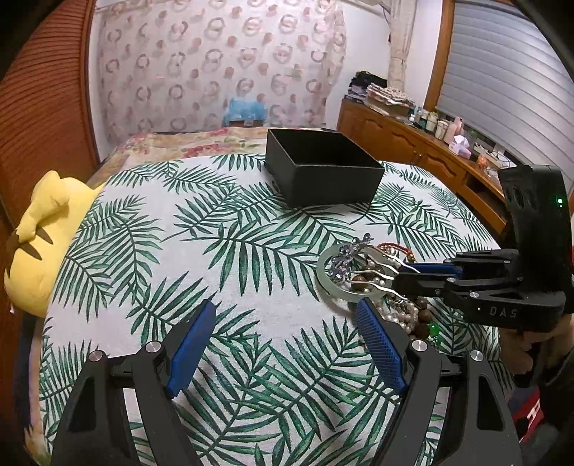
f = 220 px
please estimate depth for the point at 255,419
4.3 inches.
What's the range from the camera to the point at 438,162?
43.2 inches.
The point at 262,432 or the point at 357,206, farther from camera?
The point at 357,206.
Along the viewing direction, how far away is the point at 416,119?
55.6 inches.
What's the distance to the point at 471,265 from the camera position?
5.8 inches.
